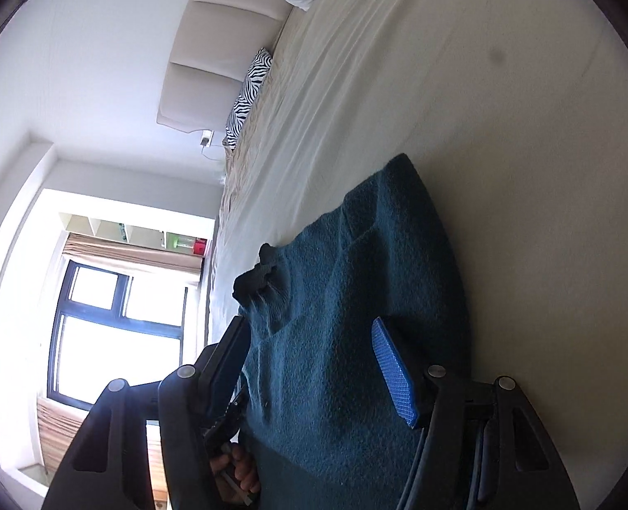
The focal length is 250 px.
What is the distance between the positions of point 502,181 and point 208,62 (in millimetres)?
1683

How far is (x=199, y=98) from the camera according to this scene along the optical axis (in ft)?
4.386

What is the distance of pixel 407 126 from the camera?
5.66 inches

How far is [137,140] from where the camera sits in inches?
64.27

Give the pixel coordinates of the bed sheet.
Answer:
(523, 155)

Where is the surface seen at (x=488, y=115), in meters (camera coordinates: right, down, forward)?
(0.087, -0.069, 0.090)

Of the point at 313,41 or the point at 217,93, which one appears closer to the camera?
the point at 313,41

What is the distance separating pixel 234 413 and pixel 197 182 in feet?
7.719

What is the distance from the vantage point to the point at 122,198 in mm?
1745

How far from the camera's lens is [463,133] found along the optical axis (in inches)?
4.10

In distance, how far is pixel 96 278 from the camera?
2.099 metres

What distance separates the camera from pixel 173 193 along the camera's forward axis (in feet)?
6.650

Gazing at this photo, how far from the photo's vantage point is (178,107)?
137.6cm

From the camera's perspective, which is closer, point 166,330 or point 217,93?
point 217,93

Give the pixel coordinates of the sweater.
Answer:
(338,320)

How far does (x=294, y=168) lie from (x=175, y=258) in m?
2.550

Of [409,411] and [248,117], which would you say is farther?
[248,117]

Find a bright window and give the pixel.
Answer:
(111, 332)

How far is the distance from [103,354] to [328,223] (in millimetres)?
2872

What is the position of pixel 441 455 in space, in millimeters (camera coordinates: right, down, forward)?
(31, 47, 40)
